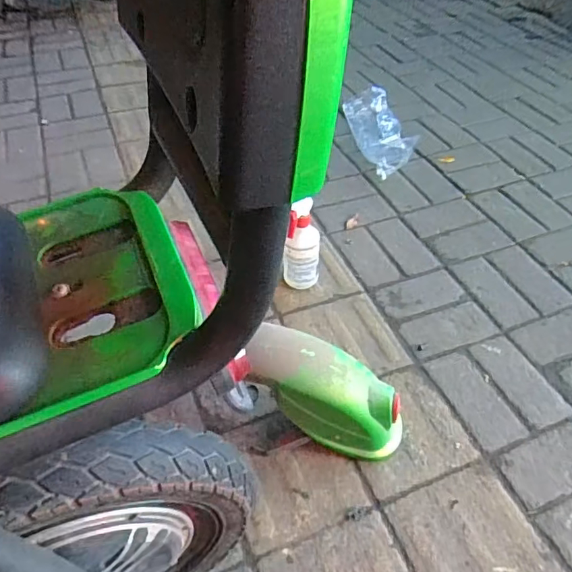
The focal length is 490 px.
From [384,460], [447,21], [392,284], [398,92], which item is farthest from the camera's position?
[447,21]

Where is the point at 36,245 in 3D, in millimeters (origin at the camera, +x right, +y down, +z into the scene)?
(-141, -23, 279)

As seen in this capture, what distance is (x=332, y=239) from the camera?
1.16 m

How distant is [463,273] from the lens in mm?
1093

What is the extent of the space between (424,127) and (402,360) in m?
0.89

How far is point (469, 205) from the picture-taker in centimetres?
124.9

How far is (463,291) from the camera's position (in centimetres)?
105.0

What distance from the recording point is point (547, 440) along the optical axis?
0.82 m

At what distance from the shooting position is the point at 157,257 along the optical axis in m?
0.26

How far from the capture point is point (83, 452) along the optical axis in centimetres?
36.9

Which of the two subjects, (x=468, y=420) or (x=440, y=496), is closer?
(x=440, y=496)

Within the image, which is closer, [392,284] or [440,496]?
[440,496]

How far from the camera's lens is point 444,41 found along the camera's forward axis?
205.9 cm

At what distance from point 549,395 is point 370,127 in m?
0.94

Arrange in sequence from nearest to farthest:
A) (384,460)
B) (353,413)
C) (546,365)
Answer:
(353,413) < (384,460) < (546,365)

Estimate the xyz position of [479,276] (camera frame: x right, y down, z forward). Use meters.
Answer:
(0.425, -0.020, 1.086)

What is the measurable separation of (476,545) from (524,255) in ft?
2.23

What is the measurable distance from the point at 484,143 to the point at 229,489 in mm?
1342

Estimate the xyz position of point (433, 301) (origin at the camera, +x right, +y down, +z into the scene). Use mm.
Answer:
(306, 31, 1025)

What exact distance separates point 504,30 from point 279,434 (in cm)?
214.6

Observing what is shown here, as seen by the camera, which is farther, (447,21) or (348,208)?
(447,21)

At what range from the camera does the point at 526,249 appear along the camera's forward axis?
1151 millimetres

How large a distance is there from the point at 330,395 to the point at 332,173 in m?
0.82
